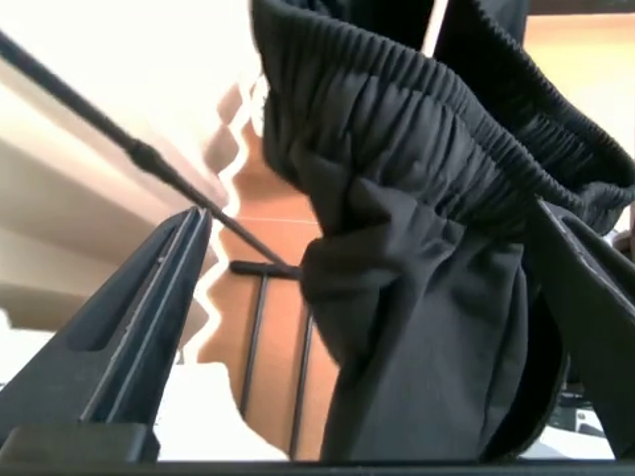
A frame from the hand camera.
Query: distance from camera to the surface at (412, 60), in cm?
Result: 14.7cm.
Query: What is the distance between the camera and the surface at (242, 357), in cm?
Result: 130.9cm.
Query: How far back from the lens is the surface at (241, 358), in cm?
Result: 130.9cm.
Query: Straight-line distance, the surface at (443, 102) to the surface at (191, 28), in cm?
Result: 122.8cm.
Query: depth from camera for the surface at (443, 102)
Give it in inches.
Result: 6.0in.
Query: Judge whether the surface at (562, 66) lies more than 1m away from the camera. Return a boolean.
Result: True
